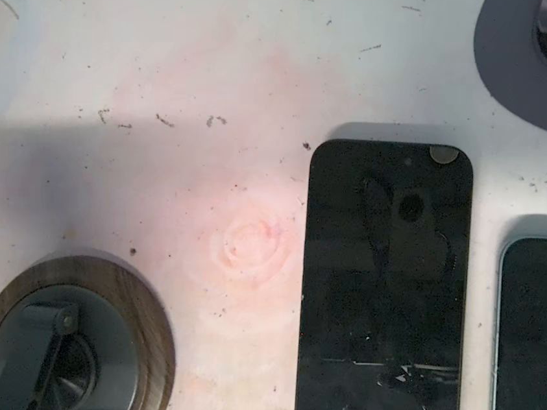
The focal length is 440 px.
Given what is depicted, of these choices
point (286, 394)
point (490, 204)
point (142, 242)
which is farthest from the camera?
point (142, 242)

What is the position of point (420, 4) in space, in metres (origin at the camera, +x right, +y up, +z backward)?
(0.068, 0.087, -0.192)

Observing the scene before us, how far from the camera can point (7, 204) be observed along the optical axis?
24.8cm

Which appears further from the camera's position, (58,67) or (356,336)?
(58,67)

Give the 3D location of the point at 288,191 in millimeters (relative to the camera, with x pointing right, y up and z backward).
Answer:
(9, 6, -208)

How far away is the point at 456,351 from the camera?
0.179 meters

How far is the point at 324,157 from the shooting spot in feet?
0.644

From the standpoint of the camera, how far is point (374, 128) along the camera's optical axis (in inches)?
7.76

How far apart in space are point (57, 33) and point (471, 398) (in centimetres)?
25.6

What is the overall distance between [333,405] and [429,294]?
6.3 centimetres

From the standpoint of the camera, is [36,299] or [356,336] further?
[36,299]

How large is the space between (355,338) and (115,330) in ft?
0.356

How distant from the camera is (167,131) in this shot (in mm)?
226

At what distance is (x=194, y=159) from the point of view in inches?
8.73

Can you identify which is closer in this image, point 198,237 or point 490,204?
point 490,204

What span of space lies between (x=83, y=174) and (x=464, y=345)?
0.644 ft

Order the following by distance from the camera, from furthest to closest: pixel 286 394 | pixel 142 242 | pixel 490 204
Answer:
pixel 142 242 → pixel 286 394 → pixel 490 204

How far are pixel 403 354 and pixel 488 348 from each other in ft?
0.125

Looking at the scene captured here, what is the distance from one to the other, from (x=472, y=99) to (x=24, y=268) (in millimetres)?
228

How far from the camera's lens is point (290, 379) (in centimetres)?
20.6

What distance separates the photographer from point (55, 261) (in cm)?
23.4

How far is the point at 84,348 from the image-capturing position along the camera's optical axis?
22.0 cm

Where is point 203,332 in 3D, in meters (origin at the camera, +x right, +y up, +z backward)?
(-0.030, -0.056, -0.218)
